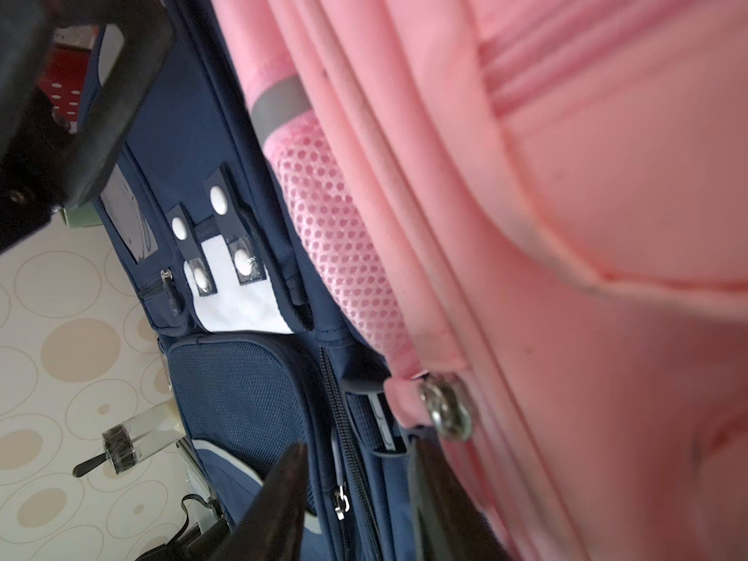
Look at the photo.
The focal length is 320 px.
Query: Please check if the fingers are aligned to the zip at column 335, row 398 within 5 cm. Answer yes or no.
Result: Yes
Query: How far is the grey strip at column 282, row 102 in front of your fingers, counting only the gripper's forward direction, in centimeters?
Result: ~2.2 cm
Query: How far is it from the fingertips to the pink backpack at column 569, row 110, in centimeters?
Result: ~9.4 cm
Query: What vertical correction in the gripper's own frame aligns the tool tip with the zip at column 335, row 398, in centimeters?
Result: 2.8 cm down
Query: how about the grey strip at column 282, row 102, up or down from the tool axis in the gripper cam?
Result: Up
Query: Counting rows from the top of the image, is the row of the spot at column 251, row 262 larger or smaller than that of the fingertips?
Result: Smaller
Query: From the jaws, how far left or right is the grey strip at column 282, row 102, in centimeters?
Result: 1.9 cm left
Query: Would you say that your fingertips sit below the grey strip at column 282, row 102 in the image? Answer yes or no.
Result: Yes
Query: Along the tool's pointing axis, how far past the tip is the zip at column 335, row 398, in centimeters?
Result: ~5.0 cm
